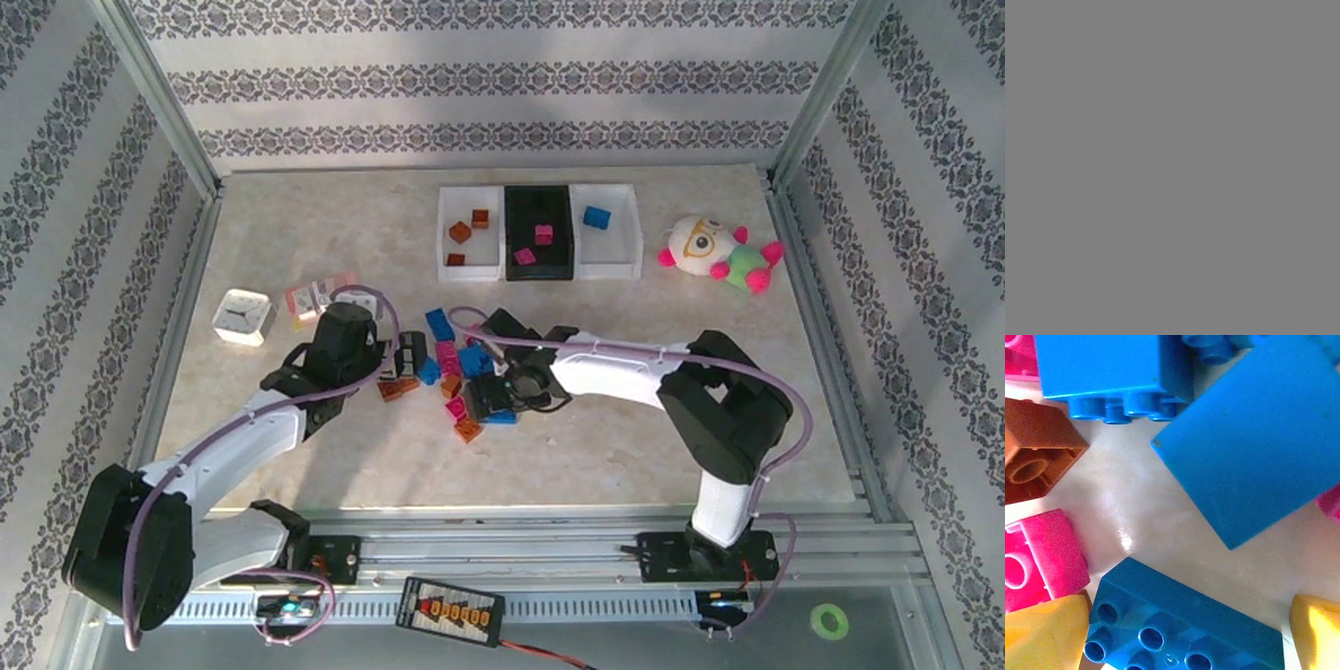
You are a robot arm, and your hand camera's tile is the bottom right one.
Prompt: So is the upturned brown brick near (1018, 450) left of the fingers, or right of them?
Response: left

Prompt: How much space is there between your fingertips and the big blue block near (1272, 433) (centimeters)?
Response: 6 cm

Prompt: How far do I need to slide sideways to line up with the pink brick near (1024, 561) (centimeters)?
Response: 6 cm to the left

